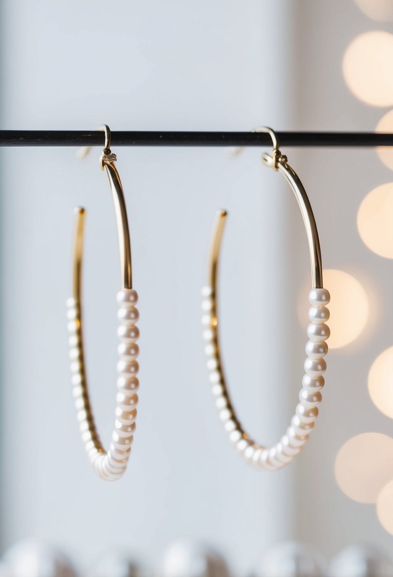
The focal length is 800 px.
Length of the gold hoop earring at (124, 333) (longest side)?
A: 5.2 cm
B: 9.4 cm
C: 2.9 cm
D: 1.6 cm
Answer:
A
